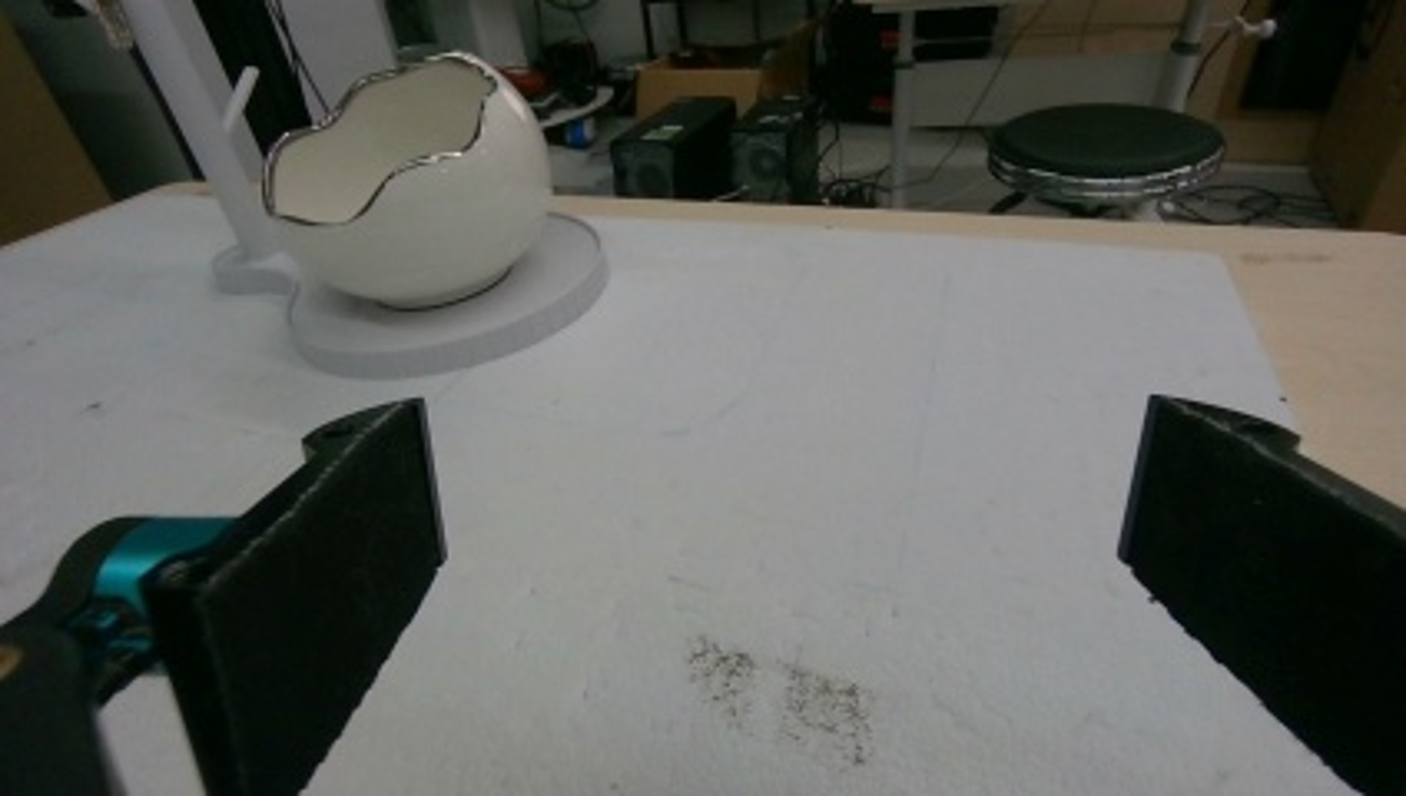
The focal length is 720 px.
Judging by the image, how wide do you think the white bowl located at column 406, row 187 is, in millimetres? Format: JSON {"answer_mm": 124}
